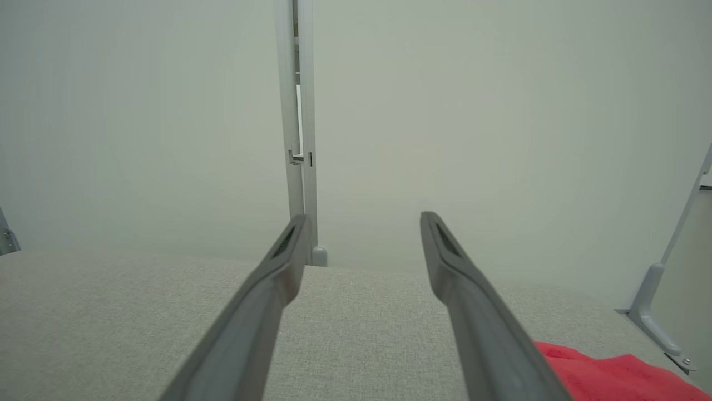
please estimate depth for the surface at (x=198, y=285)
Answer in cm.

39.1

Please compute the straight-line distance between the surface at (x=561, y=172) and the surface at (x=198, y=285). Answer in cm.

78.3

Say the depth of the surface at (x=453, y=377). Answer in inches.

10.5

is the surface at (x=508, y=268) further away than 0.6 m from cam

Yes.

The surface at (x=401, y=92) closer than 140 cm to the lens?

Yes.

